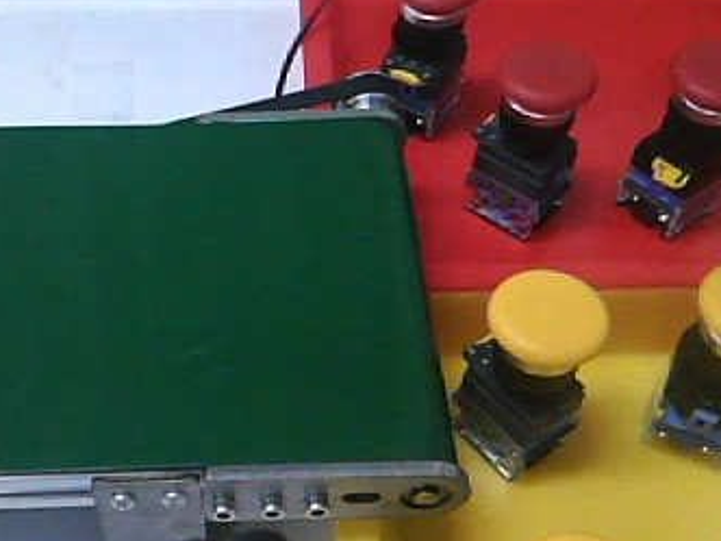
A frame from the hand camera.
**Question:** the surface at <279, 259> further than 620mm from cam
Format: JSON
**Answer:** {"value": false}

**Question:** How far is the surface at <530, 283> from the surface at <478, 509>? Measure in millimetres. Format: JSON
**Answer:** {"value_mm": 87}

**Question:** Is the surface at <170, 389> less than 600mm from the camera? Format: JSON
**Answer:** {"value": true}

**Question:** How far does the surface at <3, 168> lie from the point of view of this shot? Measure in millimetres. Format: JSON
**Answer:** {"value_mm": 382}

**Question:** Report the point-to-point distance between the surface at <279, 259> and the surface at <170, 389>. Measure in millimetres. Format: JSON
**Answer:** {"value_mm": 64}

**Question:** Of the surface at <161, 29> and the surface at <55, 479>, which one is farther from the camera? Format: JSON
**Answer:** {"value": "surface at <161, 29>"}

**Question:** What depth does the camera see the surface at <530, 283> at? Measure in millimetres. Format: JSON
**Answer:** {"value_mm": 359}

